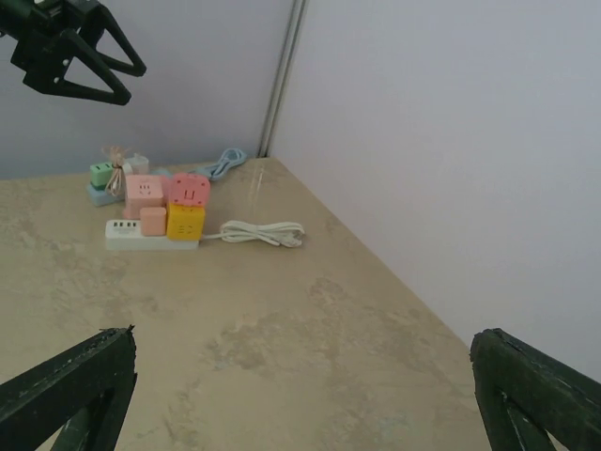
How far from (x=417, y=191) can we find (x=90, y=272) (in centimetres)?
60.1

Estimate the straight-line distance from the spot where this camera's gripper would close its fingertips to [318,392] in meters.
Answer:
0.492

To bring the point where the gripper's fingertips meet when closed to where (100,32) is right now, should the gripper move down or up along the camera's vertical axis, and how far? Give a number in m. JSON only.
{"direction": "up", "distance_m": 0.265}

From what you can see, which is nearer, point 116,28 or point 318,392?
point 116,28

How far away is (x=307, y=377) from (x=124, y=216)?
44.5cm

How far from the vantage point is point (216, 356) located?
539mm

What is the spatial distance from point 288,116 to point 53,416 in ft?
3.234

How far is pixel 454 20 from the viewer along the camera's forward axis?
1.963 feet

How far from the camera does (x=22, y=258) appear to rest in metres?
0.579

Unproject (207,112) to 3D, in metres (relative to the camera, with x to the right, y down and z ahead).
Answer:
(-0.233, -0.277, 0.914)

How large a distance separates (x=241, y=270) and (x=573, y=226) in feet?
1.756

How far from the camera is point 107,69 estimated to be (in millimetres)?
381

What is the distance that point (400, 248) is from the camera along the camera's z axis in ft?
2.557

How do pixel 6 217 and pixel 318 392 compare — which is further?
pixel 6 217

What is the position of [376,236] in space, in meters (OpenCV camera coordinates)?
(0.169, 0.029, 0.826)

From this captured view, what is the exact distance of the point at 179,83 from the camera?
829mm

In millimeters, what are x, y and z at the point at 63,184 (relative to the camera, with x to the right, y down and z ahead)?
(-483, -79, 741)

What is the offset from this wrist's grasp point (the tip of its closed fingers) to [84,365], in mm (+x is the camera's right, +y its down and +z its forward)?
(-45, -4, -22)

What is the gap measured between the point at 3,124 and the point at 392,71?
0.748 meters

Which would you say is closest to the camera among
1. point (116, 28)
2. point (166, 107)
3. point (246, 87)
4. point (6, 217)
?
point (116, 28)

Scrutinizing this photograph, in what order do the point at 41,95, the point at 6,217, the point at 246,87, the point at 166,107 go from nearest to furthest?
the point at 6,217 < the point at 41,95 < the point at 166,107 < the point at 246,87

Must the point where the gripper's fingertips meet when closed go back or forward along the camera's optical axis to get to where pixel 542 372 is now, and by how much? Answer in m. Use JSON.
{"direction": "back", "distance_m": 0.026}

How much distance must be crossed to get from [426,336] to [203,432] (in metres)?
0.425

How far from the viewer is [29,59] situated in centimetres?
35.0

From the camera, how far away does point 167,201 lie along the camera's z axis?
0.672 m

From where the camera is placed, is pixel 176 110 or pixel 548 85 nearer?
pixel 548 85

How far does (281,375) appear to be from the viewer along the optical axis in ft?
1.778
